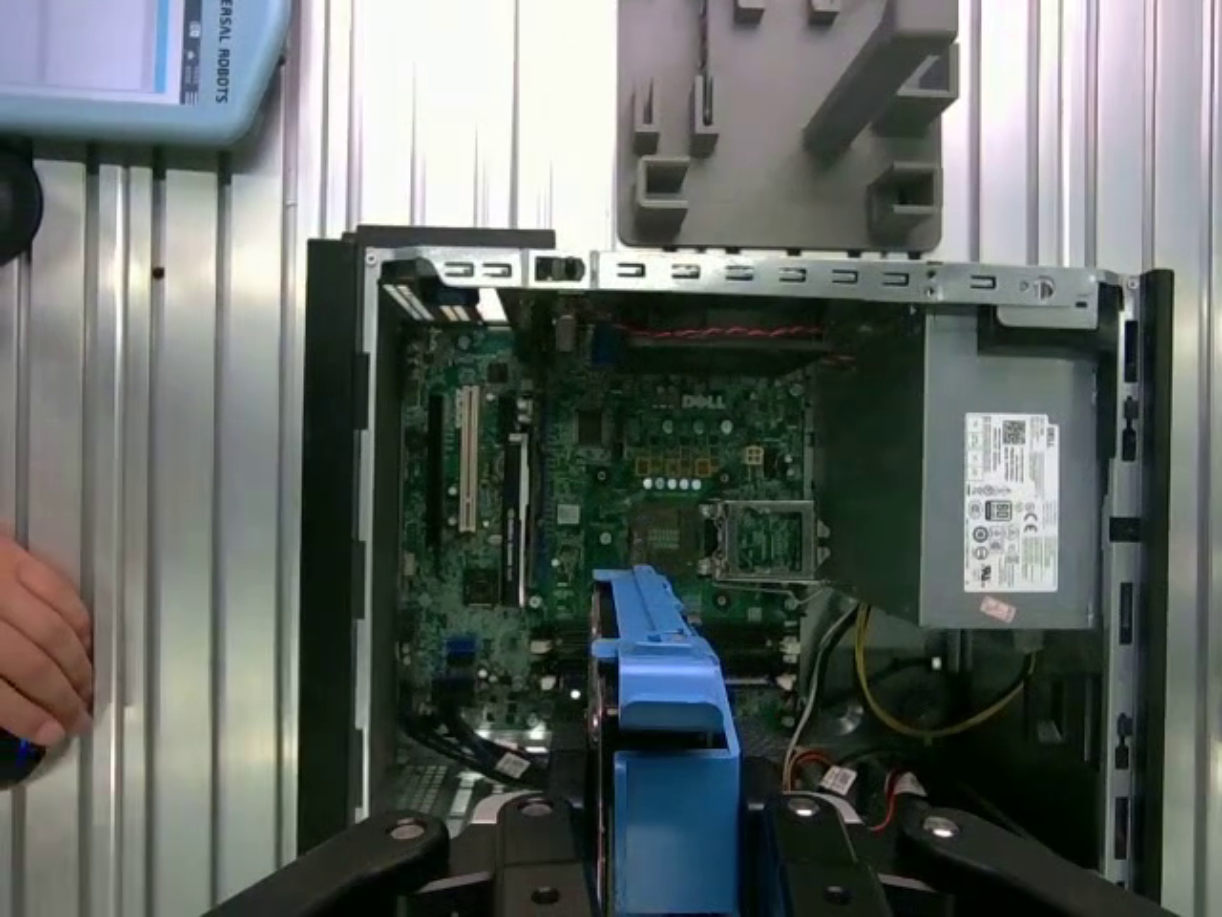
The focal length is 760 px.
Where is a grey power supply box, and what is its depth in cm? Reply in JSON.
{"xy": [993, 480], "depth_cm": 32.7}
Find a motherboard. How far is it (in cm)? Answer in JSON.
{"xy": [650, 480], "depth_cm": 45.5}
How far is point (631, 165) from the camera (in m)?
0.473
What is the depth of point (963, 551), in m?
0.327
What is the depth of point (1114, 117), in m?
0.497
